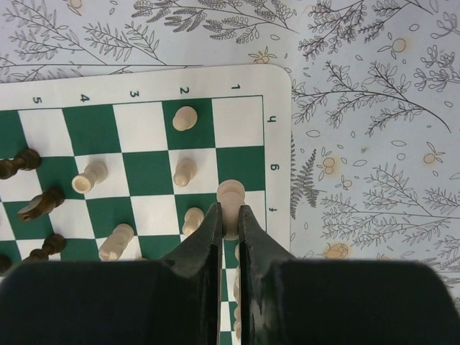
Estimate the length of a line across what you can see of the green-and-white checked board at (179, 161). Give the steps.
Physical span ≈ 20.1 cm
Edges: (38, 167), (289, 158)
Span in the image = √((289 - 38)² + (167 - 158)²) = 251 px
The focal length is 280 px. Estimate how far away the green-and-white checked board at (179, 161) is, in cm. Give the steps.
Distance = focal length · physical span / span in the image = 280 · 20.1 / 251 = 22.4 cm
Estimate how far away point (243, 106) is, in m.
0.21
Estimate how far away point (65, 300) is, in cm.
3.1
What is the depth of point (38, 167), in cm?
22.4
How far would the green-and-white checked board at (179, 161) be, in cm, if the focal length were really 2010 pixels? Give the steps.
Distance = focal length · physical span / span in the image = 2010 · 20.1 / 251 = 161.0 cm
